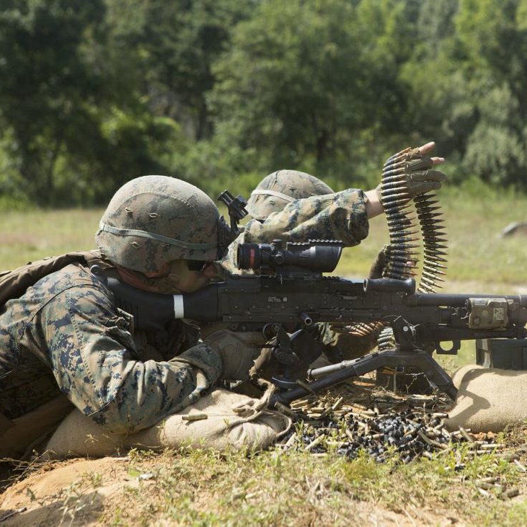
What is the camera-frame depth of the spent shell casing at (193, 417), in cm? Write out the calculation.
Edge pixels: (181, 418), (207, 416)
True size across the line of sight: about 15.8 cm
Size in the image = sqrt((207 - 181)^2 + (418 - 416)^2) = 26 px
Focal length: about 850 px
Distance = focal length * true size / size in the image = 850 * 15.8 / 26 = 516.5 cm
